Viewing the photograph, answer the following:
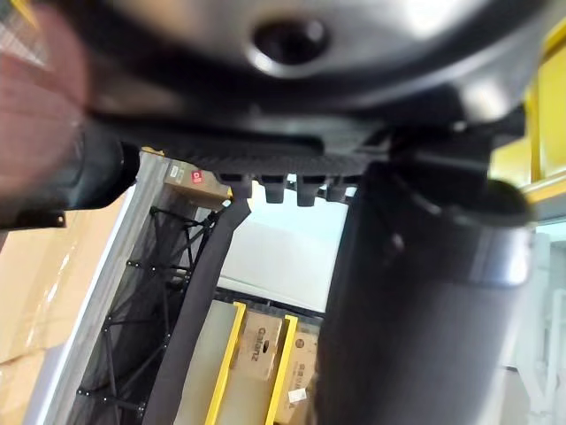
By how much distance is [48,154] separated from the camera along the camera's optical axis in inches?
9.98

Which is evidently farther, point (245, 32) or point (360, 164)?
point (360, 164)

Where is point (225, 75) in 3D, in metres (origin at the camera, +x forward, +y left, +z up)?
(0.043, 0.011, 0.025)

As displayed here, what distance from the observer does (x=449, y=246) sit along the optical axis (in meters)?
0.04

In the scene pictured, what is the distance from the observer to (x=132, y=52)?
4.1 centimetres

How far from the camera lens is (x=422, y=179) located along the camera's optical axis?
0.05 meters

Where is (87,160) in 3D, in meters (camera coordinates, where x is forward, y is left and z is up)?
(0.303, 0.239, 0.078)

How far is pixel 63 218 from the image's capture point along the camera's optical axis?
275 mm

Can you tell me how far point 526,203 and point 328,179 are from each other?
57 millimetres

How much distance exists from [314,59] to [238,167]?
3.6 cm

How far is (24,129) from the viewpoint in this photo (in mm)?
226

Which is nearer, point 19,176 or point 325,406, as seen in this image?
point 325,406

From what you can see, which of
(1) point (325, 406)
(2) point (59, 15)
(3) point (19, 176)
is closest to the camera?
(2) point (59, 15)

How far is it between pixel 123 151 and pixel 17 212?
15.2 centimetres

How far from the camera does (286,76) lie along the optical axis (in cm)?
4.3

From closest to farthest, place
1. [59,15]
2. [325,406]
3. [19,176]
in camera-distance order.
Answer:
[59,15] → [325,406] → [19,176]

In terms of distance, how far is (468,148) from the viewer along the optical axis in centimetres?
4.6

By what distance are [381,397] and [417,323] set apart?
17 mm

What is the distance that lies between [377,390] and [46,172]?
1.119ft

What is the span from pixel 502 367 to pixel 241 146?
0.06 meters

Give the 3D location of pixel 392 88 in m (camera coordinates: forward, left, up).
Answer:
(0.043, -0.016, 0.023)

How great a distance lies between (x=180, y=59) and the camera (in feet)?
0.14

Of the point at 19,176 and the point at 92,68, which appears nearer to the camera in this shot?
the point at 92,68
